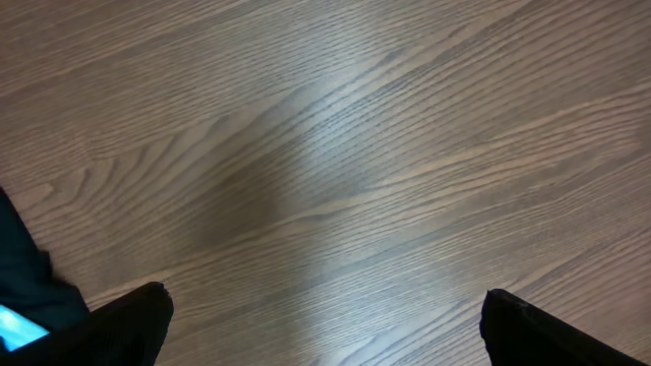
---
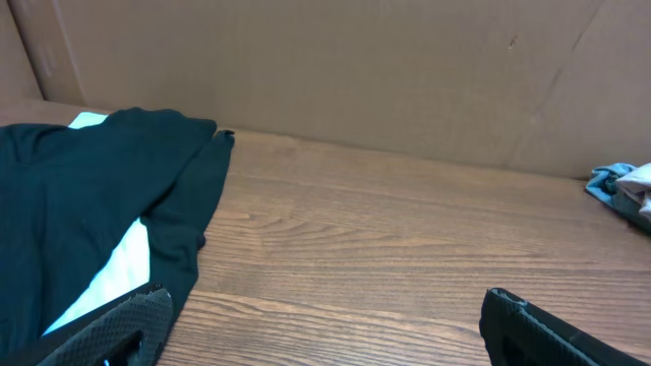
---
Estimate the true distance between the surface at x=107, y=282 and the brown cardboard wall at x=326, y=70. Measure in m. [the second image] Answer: ~0.428m
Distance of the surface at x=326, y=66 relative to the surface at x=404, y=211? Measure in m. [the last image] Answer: 0.271m
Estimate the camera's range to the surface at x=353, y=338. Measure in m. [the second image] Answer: Its depth is about 0.276m.
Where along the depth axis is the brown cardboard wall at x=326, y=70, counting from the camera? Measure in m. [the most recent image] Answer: About 0.547m from the camera.
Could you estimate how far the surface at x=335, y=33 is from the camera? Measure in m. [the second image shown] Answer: Roughly 0.512m.
